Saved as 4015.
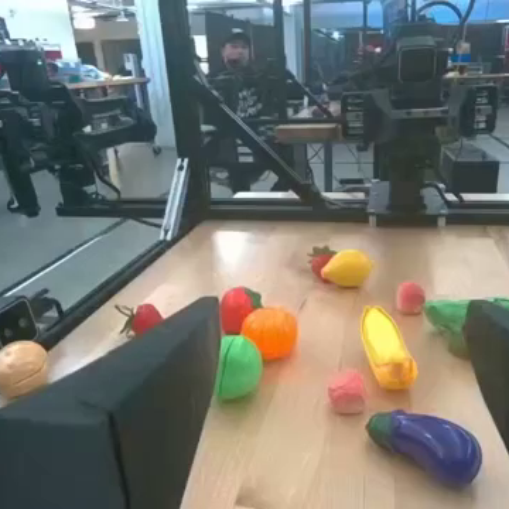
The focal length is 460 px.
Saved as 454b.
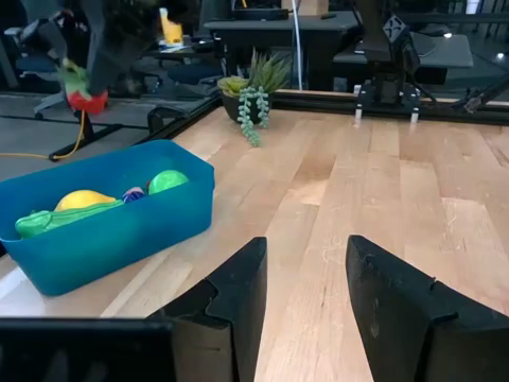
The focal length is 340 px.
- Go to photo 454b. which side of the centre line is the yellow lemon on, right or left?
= left
